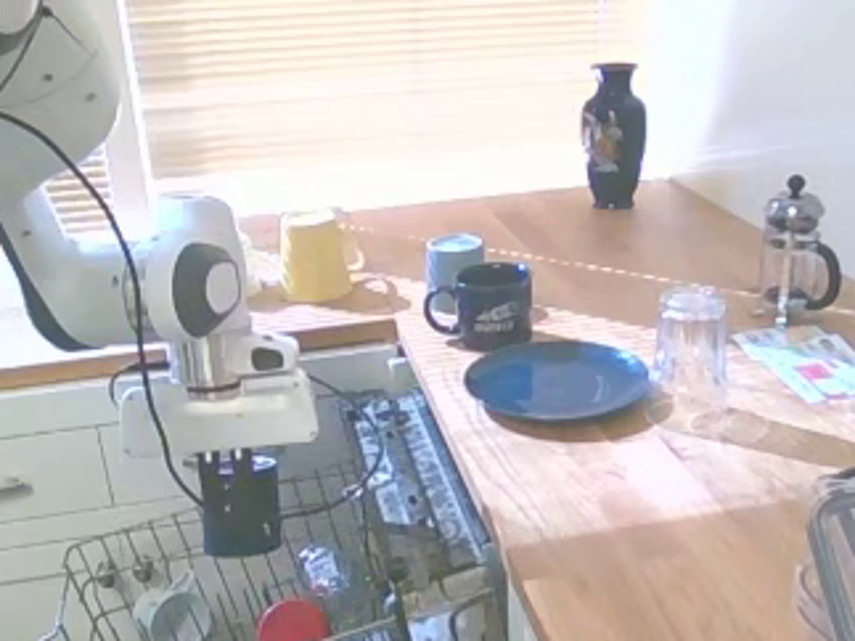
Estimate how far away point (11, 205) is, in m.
0.829
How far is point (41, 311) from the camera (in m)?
0.922
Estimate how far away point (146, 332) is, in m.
0.924
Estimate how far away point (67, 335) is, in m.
0.936
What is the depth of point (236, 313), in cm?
102.5
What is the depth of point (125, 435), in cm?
104.8
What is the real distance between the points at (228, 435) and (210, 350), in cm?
9.6
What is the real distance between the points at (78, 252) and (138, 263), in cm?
6.5
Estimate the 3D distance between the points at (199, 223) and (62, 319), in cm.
15.1
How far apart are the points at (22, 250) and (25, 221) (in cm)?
3.1
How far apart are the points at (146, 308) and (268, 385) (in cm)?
17.2
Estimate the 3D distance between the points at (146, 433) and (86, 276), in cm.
19.9
